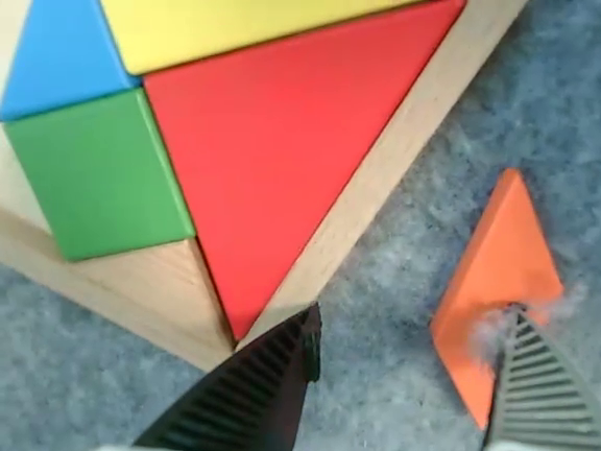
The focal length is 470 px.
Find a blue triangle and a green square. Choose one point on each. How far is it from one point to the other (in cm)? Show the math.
Blue triangle: pixel (66, 65), depth ≈ 9.6 cm
Green square: pixel (94, 159), depth ≈ 10.4 cm
Difference across the image ≈ 1.8 cm
Depth difference = 10.4 - 9.6 = 0.8 cm
Total distance = sqrt(difference across the image^2 + depth difference^2) = sqrt(1.8^2 + 0.8^2) = 2.0 cm
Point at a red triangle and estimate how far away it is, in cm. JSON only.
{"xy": [269, 125], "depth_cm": 9.9}
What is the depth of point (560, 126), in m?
0.105
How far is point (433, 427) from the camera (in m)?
0.143
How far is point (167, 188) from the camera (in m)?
0.105
